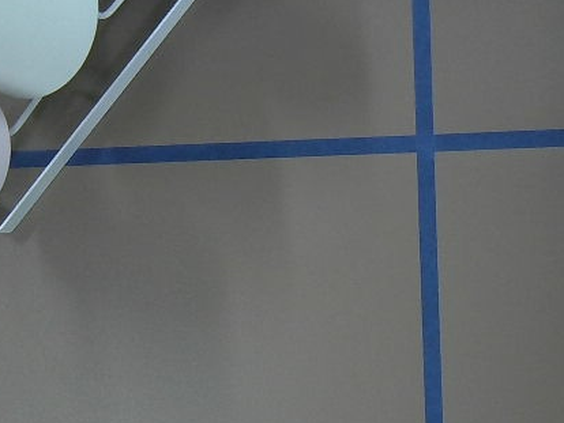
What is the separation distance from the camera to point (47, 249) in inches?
15.06

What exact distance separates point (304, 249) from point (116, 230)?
11.0 cm

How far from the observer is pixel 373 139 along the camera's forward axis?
0.361m

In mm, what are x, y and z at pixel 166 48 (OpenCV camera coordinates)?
(-66, -95, 377)

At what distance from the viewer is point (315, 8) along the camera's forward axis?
14.47 inches

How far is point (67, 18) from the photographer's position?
27.8cm

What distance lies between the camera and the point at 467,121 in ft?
1.165

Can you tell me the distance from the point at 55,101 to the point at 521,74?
26.8cm

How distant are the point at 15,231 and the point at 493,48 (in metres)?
0.297

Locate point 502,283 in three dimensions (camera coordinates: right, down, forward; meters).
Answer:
(0.124, 0.041, 0.350)

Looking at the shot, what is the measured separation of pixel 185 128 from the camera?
37.5 cm

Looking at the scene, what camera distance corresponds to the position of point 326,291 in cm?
36.2

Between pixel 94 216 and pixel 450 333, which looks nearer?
pixel 450 333

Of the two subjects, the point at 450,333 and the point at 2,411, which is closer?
the point at 450,333

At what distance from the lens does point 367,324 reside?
0.358 m

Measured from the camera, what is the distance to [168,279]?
0.373m

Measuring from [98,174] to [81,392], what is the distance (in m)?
0.128

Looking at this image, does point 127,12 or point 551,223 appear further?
point 127,12

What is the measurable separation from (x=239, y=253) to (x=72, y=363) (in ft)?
0.387

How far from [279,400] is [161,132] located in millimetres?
170

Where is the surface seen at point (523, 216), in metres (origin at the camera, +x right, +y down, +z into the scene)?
(0.136, 0.003, 0.349)
